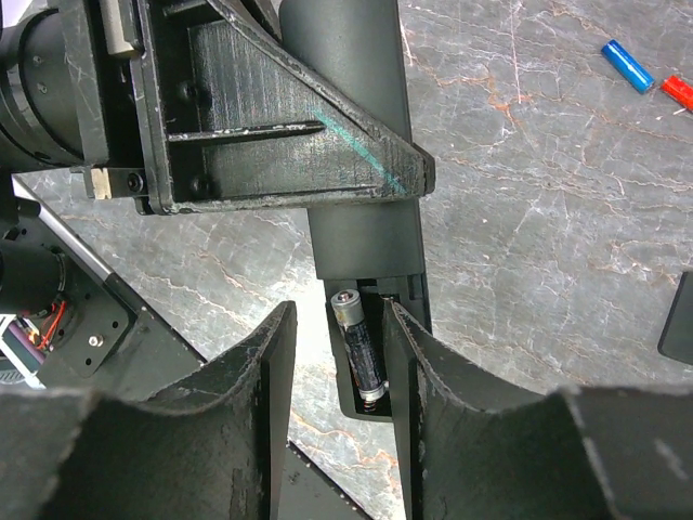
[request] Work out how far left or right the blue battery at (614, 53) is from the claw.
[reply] Right: 193 millimetres
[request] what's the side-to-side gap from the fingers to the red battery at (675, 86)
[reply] Right: 227 millimetres
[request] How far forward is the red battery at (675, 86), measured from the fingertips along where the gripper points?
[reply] Around 186 millimetres
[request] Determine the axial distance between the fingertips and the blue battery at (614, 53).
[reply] Around 214 millimetres
